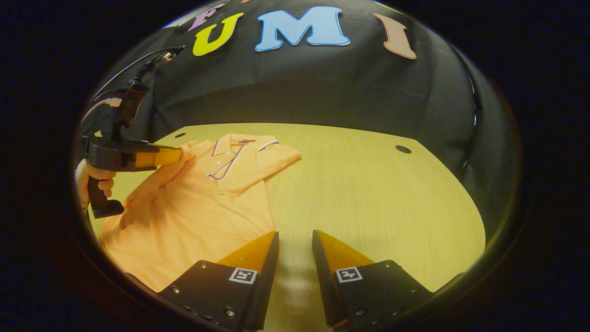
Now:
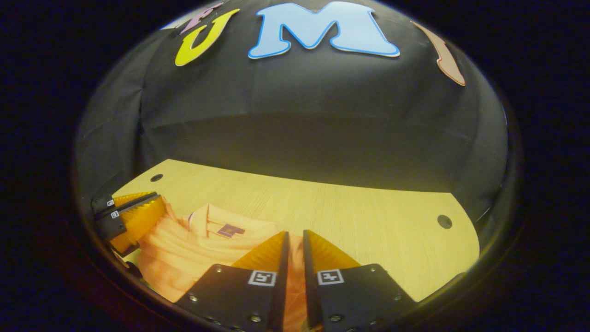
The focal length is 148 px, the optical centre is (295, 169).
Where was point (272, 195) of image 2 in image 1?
[272, 129]
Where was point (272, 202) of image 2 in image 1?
[272, 131]
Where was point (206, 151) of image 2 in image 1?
[223, 113]
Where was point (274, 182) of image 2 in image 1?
[273, 125]
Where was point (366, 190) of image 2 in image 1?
[335, 127]
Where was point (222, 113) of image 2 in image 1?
[237, 85]
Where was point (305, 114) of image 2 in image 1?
[292, 82]
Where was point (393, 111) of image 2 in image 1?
[348, 77]
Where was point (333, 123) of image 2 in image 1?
[309, 86]
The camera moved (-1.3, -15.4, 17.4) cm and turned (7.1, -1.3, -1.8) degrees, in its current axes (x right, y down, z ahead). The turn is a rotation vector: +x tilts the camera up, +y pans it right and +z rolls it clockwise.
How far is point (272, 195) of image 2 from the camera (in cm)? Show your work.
Match in image 1: (272, 129)
Lens distortion: too large to triangulate
Depth ~ 30.6 cm
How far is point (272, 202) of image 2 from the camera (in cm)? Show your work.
Match in image 1: (272, 131)
Lens distortion: too large to triangulate
Depth ~ 28.5 cm
